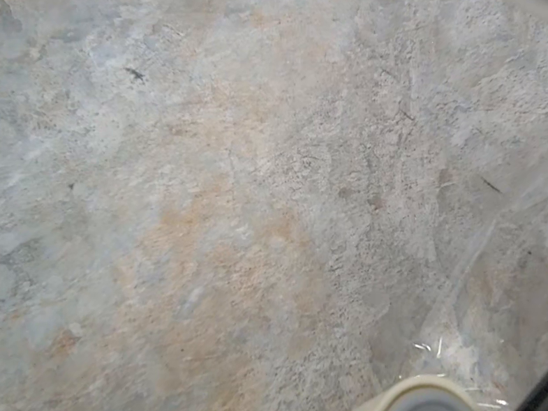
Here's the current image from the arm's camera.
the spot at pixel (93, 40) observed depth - 22.1 cm.
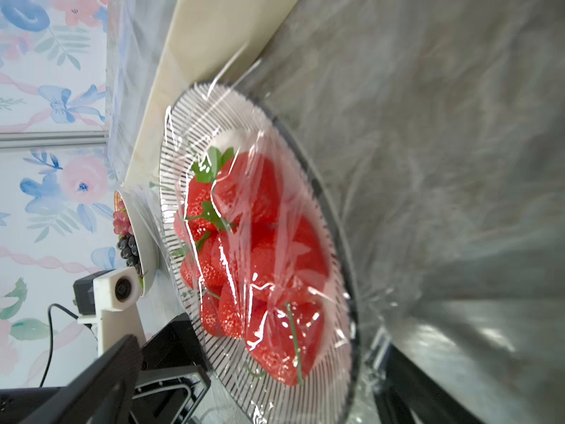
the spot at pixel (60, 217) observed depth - 58.6 cm.
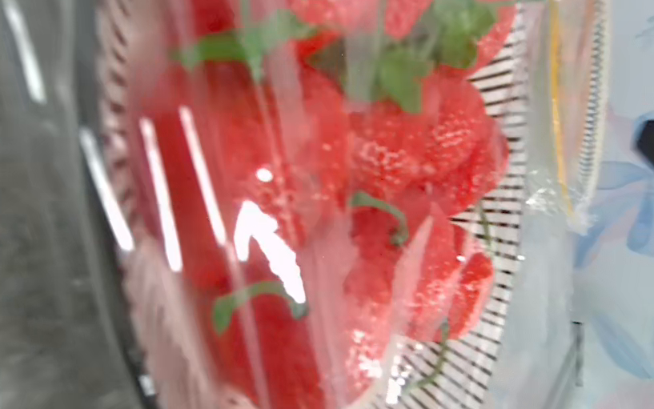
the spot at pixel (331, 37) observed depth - 9.8 cm.
